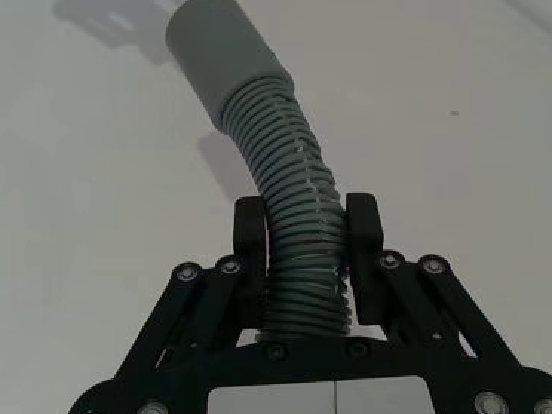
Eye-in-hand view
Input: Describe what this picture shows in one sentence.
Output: A black robotic gripper holds a grey ribbed hose with a smooth, wider end piece, against a plain pale surface.
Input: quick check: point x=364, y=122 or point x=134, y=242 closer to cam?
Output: Point x=134, y=242
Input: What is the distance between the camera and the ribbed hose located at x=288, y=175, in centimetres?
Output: 17.0 cm
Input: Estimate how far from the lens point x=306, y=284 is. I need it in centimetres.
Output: 16.2 cm
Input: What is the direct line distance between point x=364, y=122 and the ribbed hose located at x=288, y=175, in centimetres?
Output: 20.4 cm
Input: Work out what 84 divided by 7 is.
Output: 12
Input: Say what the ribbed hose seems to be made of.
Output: Flexible plastic
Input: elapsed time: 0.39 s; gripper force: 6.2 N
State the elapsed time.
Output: The elapsed time is 0.39 s.
